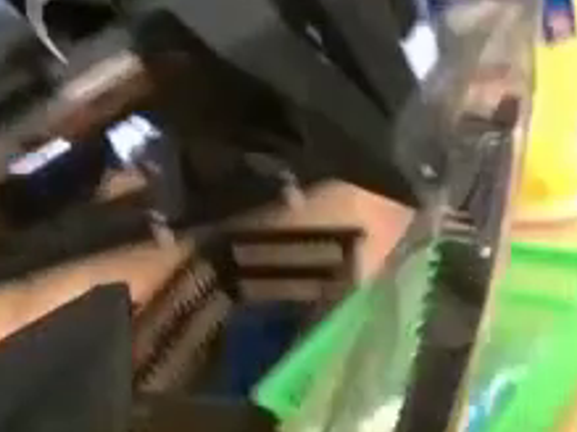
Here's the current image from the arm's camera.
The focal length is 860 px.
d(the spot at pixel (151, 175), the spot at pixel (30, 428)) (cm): 65.3
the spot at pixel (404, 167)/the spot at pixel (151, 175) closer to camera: spot at pixel (404, 167)
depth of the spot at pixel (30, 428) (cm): 7.7
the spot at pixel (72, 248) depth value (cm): 71.2
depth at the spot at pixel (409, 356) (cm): 12.2
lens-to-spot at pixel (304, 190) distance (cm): 70.1
